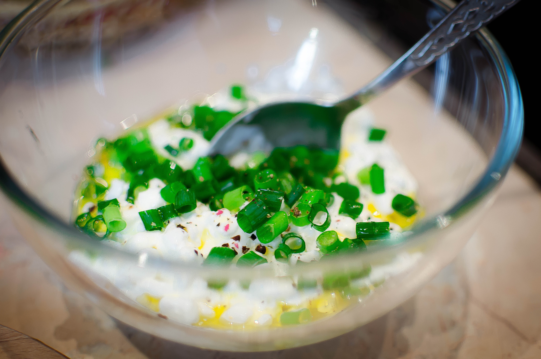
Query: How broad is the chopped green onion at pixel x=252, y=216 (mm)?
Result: 7 mm
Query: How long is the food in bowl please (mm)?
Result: 110 mm
